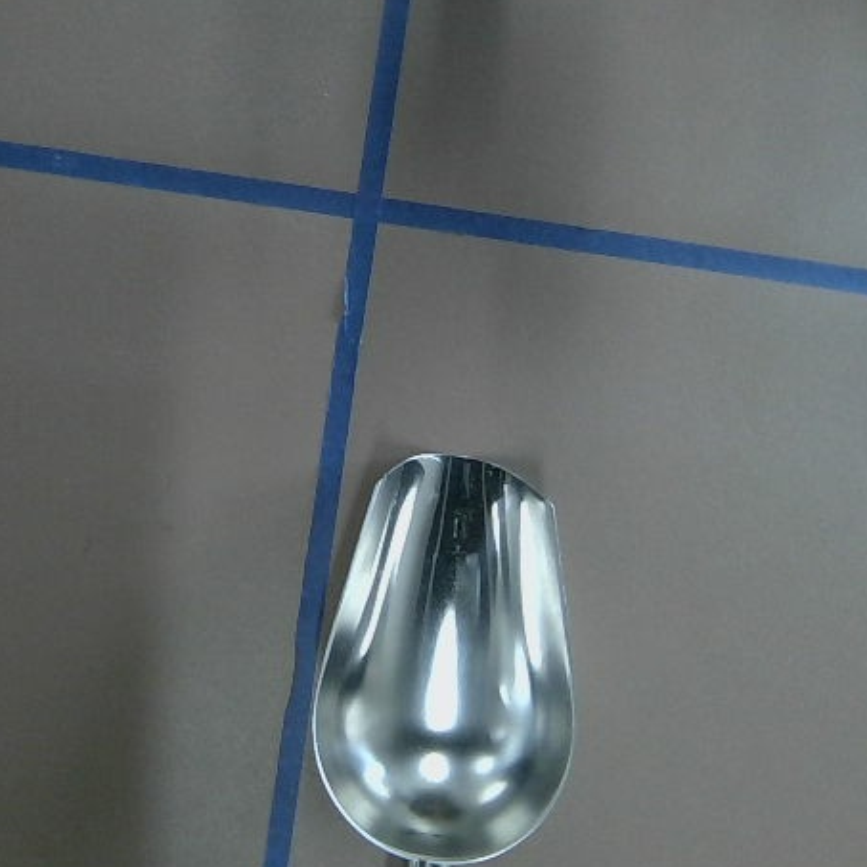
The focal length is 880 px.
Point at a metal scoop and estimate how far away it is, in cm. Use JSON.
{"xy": [443, 680], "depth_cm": 34.5}
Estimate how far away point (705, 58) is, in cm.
36.0
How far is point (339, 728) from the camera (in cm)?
34.5
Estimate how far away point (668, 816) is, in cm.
37.2
